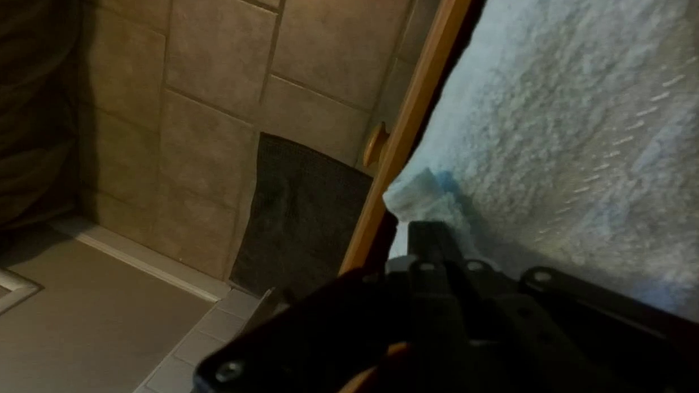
**Is it the case that the cloth at (556, 131) is closer to the camera than the spot at (1, 83)?**
yes

**Work out how far the spot at (52, 53) is from the camera's viewpoint. Measure in inches. Roughly is fine.**
50 inches

**Tell me the distance from the viewpoint to the spot at (265, 13). Measure in inches. Roughly is fine.**
43 inches

**Say how much deeper the spot at (177, 267) sits than the spot at (545, 34). Measure in inches. Roughly is fine.**
55 inches

**The spot at (101, 256) or the spot at (455, 301), farther from camera?**
the spot at (101, 256)

**Between the cloth at (556, 131) and the spot at (455, 301), how far is it (inches)? Roughly is fine.**
3 inches

